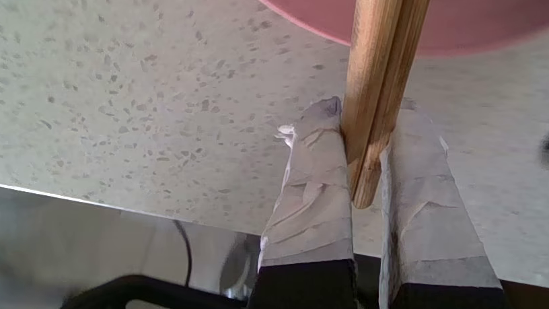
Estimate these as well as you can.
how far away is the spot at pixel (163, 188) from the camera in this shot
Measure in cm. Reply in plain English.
From the lens, the spot at pixel (163, 188) is about 23.2 centimeters away.

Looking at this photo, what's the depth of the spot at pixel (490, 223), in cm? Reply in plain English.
The distance from the camera to the spot at pixel (490, 223) is 27.3 centimeters.

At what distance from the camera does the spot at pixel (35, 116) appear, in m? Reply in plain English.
The depth of the spot at pixel (35, 116) is 0.199 meters.

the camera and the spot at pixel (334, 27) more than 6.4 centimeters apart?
yep

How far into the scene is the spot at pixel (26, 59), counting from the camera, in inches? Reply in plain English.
The camera sees the spot at pixel (26, 59) at a depth of 7.1 inches.

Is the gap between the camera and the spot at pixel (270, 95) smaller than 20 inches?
yep

